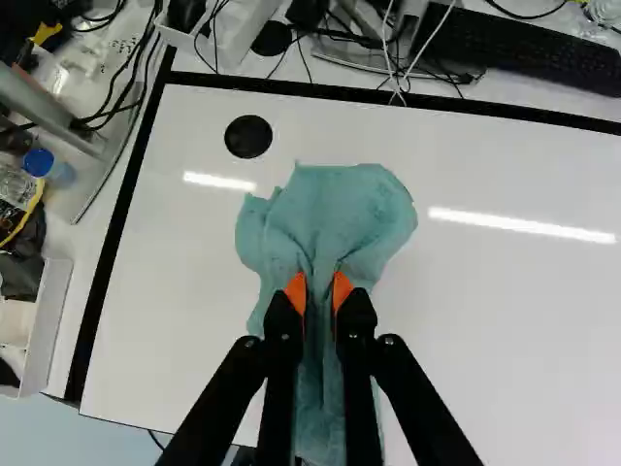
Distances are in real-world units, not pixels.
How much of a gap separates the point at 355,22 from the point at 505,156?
38.4cm

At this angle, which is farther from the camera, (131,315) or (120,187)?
(120,187)

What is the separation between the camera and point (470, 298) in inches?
14.51

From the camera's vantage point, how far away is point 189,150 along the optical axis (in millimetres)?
417

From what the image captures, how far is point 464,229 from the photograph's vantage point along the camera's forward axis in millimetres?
388

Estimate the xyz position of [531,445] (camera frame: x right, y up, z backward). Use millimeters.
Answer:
(321, -306, -331)

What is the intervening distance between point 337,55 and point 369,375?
53.2cm

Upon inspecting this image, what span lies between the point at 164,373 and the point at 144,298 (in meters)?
0.12

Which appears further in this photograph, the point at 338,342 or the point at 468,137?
the point at 468,137

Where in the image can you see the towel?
[335, 209]

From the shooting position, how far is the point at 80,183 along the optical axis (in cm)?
45.4

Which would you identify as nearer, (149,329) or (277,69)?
(149,329)

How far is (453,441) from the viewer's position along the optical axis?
0.260 feet

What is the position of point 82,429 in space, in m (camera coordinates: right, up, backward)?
(-1.003, -0.801, -0.939)

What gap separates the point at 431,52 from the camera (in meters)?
0.43

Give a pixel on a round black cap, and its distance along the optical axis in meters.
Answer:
(248, 136), 0.424 meters

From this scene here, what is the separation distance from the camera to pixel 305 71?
1.446ft

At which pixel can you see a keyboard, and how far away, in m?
[523, 48], 0.426 m

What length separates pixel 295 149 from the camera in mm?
418

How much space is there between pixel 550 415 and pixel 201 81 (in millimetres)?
827
